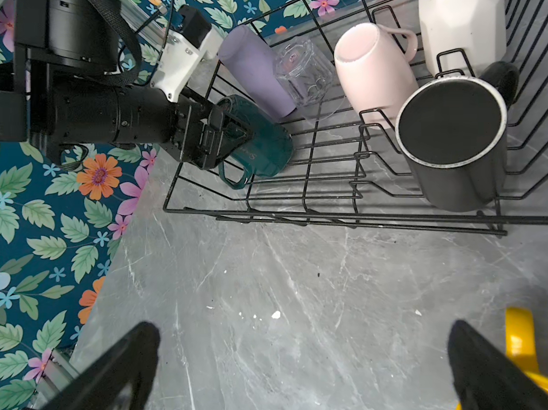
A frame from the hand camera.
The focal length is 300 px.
Prompt: Would it be false to say the black mug near column 452, row 118 is to the right of the lilac tumbler from the camera's view?
Response: no

Prompt: In a Cartesian frame with y pointing up over the image, would subtracting the y of the black mug near column 452, row 118 from the y of the lilac tumbler give a positive or negative number?
Response: positive

Prompt: If a person looks straight into the lens, is the lilac tumbler on their left side relative to the pale pink mug near column 372, row 63?
Response: no

Prompt: Which statement about distance from the camera is false: the black mug near column 452, row 118 is nearer or the lilac tumbler is nearer?
Response: the lilac tumbler is nearer

Prompt: To slide the rack near column 363, row 183 toward the centre of the photo, which side of it should I push, left or right?
Response: right

Prompt: Suppose the lilac tumbler and the black mug near column 452, row 118 were aligned directly in front of the lens, one behind the other. Which would be hidden, the lilac tumbler or the black mug near column 452, row 118?
Response: the lilac tumbler

